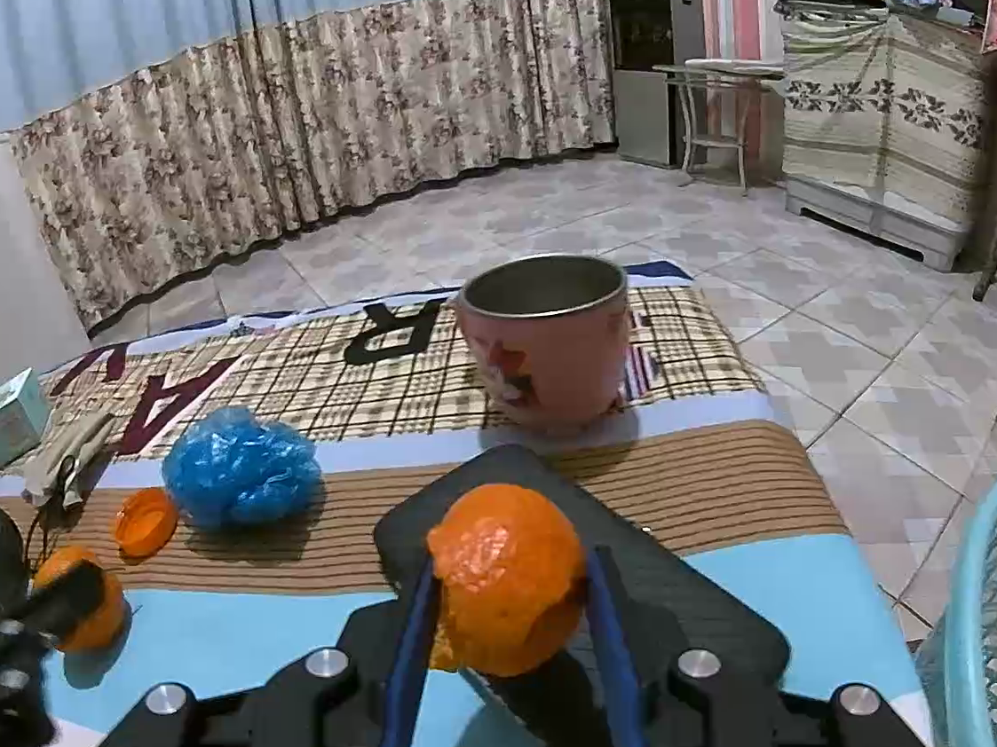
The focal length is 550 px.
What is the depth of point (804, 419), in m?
0.948
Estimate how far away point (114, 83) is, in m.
1.386
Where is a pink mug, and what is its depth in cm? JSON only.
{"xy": [544, 326], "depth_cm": 22.2}
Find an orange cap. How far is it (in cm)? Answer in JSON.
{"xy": [145, 526], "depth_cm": 23.7}
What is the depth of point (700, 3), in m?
1.983
